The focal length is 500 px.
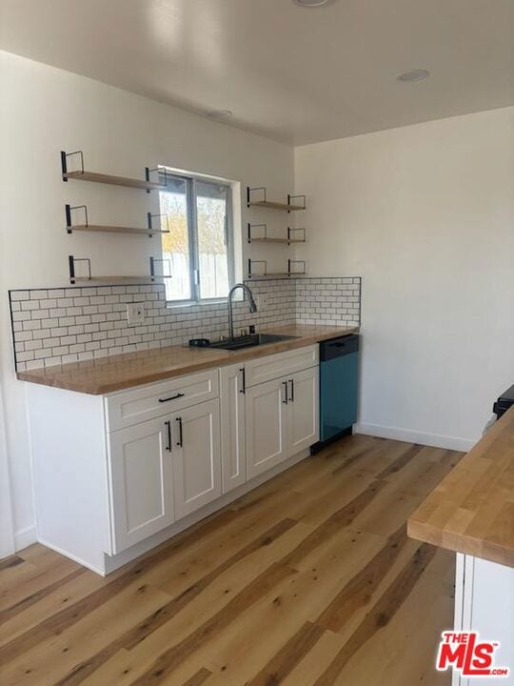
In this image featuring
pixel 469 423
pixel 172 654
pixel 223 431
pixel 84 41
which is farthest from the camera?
pixel 469 423

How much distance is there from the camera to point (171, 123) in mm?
3211

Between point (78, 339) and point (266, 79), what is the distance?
1758 mm

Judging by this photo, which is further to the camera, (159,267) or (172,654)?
(159,267)

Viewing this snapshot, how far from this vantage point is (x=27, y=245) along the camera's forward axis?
252 cm

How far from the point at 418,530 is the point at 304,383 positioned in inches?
101

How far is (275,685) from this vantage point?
1.73 m

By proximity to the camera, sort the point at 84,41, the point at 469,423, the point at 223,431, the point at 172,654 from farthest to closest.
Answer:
the point at 469,423 > the point at 223,431 > the point at 84,41 > the point at 172,654

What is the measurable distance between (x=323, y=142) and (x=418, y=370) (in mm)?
2028

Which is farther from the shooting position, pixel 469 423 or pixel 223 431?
pixel 469 423

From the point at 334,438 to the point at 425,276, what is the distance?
1.46 m

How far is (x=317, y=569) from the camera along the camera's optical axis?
7.88 ft

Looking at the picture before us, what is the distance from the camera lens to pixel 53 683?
1767 millimetres

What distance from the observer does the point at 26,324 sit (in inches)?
99.3

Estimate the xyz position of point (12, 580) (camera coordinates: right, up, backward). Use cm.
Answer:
(-114, -111, -236)

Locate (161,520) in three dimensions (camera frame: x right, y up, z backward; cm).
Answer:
(-48, -89, -254)

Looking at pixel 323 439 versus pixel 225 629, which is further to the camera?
pixel 323 439

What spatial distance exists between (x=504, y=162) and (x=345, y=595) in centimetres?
293

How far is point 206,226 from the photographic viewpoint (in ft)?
12.1

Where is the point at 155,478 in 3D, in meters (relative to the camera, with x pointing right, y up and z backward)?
(-0.50, -0.67, -2.49)

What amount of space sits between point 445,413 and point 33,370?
2.91 metres

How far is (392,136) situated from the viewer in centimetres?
385

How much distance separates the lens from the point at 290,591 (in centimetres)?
224
